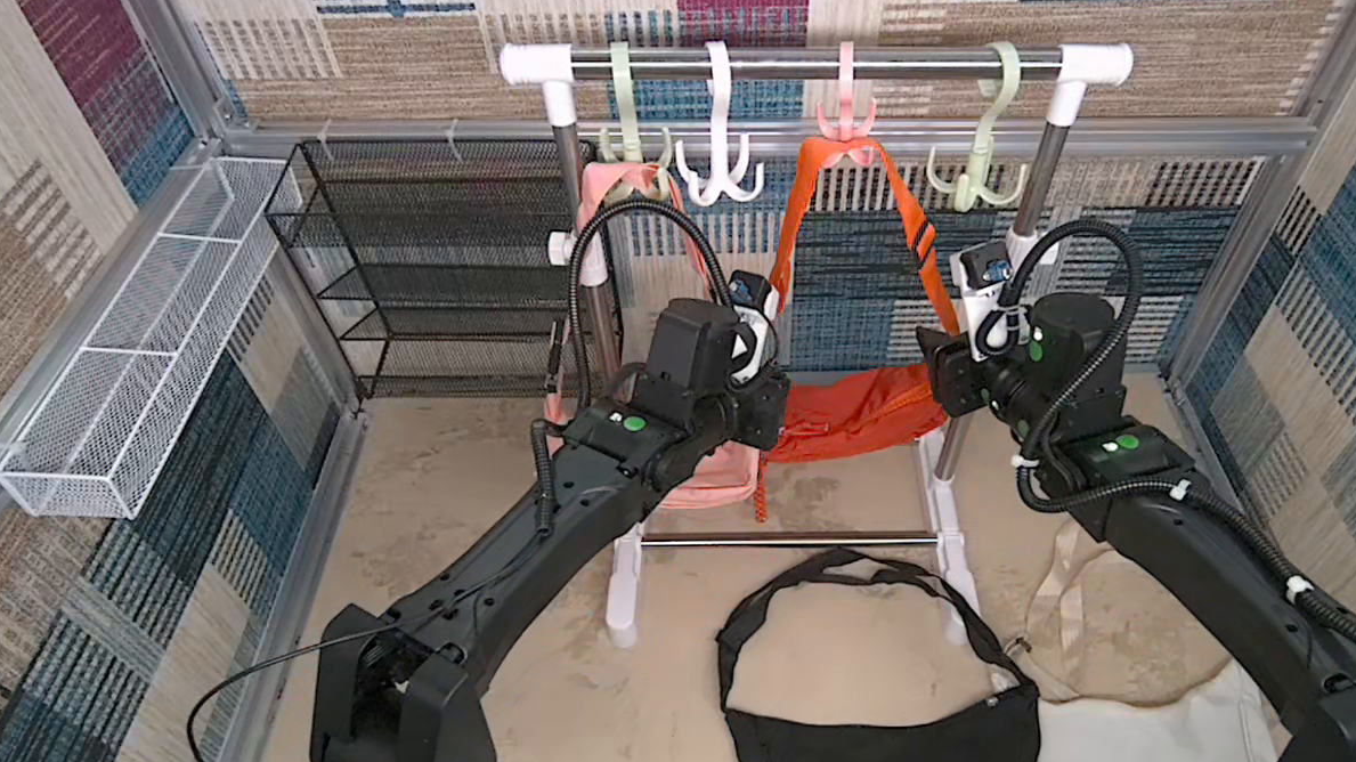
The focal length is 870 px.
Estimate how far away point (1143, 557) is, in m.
0.585
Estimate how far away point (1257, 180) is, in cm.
102.9
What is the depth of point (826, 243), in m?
1.100
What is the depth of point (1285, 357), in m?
1.031
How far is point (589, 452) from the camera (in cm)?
59.7
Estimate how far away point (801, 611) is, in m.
0.996
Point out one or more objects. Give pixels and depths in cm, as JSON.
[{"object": "white metal garment rack", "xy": [627, 544], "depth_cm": 100.9}, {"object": "white plastic hook", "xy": [705, 192], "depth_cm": 72.9}, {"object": "black mesh shelf rack", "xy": [454, 245], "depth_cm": 109.3}]
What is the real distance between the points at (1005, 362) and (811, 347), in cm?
53.8
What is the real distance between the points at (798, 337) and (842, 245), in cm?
16.4
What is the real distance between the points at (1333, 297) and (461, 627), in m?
0.968
